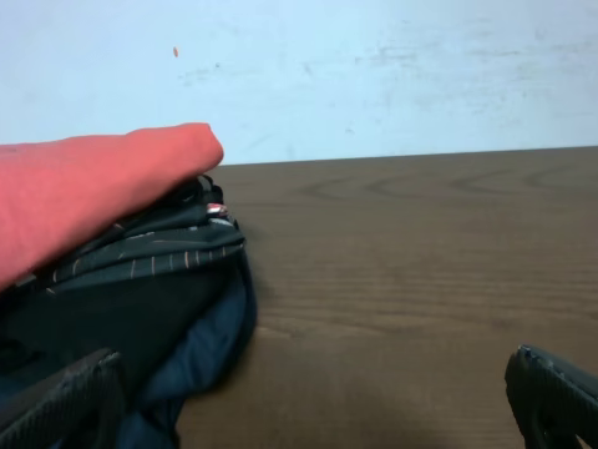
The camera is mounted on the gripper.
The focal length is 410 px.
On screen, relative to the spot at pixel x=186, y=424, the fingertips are higher.
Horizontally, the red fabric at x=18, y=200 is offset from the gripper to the left.
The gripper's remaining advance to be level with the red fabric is 130 millimeters.
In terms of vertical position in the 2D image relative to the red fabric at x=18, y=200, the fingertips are further down.
